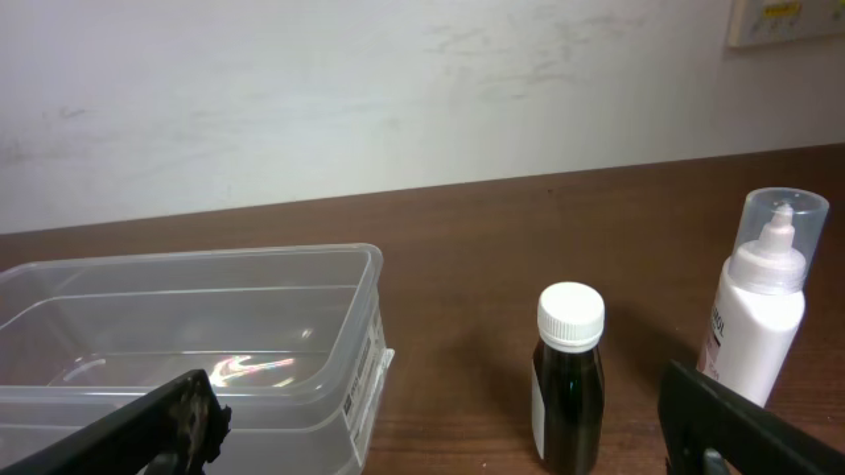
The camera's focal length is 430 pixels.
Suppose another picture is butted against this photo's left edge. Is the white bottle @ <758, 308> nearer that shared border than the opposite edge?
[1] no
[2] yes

1

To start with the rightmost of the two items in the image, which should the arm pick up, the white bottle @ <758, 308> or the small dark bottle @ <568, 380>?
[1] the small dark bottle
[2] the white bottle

2

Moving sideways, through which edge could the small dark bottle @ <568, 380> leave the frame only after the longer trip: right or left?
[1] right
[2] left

2

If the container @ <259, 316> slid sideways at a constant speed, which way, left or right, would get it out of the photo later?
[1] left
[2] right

2

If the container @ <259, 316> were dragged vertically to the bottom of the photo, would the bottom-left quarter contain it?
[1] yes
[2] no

1

